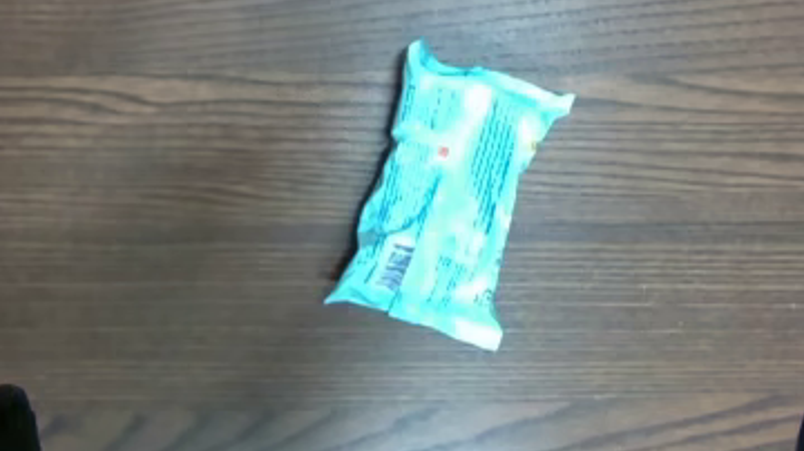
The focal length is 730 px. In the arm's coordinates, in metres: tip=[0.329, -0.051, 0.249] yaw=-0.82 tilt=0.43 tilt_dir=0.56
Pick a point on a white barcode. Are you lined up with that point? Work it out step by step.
White barcode: at (398, 257)
Going straight down, the gripper lands at: (355, 228)
Gap right in the picture ≈ 0.019 m
Gap up in the picture ≈ -0.012 m
Picture right, in the arm's axes = (cos(yaw), sin(yaw)) = (cos(-0.82), sin(-0.82)) = (0.682, -0.731)
Picture up, in the arm's axes = (-sin(yaw), cos(yaw)) = (0.731, 0.682)
Move = gap right × picture right + gap up × picture up = 0.019 × (0.682, -0.731) + (-0.012) × (0.731, 0.682) = (0.004, -0.022) m
Target = tip + move = (0.329, -0.051) + (0.004, -0.022) = (0.333, -0.073) m
Length of the move = √(0.004² + (-0.022)²) = 0.022 m
Lined up (within 0.02 m)? 0.022 ≥ 0.02, so no
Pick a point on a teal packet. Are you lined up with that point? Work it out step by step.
Teal packet: at (474, 121)
Going straight down, the gripper lands at: (355, 228)
Gap right in the picture ≈ 0.053 m
Gap up in the picture ≈ 0.049 m
Picture right, in the arm's axes = (cos(yaw), sin(yaw)) = (cos(-0.82), sin(-0.82)) = (0.682, -0.731)
Picture up, in the arm's axes = (-sin(yaw), cos(yaw)) = (0.731, 0.682)
Move = gap right × picture right + gap up × picture up = 0.053 × (0.682, -0.731) + 0.049 × (0.731, 0.682) = (0.072, -0.005) m
Target = tip + move = (0.329, -0.051) + (0.072, -0.005) = (0.401, -0.056) m
Length of the move = √(0.072² + (-0.005)²) = 0.072 m
Lined up (within 0.02 m)? 0.072 ≥ 0.02, so no
